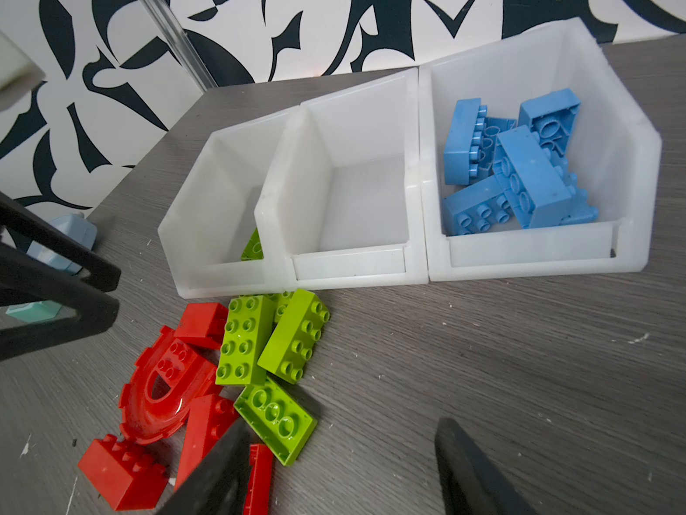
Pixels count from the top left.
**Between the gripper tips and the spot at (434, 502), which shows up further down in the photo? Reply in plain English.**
In the photo, the spot at (434, 502) appears further down.

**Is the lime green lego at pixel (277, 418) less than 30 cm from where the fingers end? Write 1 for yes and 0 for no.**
1

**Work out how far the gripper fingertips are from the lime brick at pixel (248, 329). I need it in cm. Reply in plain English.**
The lime brick at pixel (248, 329) is located 15.0 cm from the end effector's fingertips.

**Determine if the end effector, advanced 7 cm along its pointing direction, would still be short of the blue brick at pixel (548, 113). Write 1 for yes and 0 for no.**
1

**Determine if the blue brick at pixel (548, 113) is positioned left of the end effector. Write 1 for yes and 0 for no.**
0

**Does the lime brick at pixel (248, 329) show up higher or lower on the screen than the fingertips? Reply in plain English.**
In the camera image, the lime brick at pixel (248, 329) appears higher than the fingertips.

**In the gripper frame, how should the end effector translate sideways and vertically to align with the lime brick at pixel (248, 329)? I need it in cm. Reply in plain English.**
To center the lime brick at pixel (248, 329) on the tool axis, the gripper moves 7.2 cm left and 5.5 cm down.

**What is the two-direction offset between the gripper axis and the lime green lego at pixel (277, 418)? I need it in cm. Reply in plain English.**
Aligning the claw with the lime green lego at pixel (277, 418) in the gripper's own frame takes 4.7 cm left and 10.0 cm down.

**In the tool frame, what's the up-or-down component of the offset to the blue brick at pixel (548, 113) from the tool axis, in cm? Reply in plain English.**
To line the gripper up with the blue brick at pixel (548, 113) in its own frame, it must move 8.3 cm up.

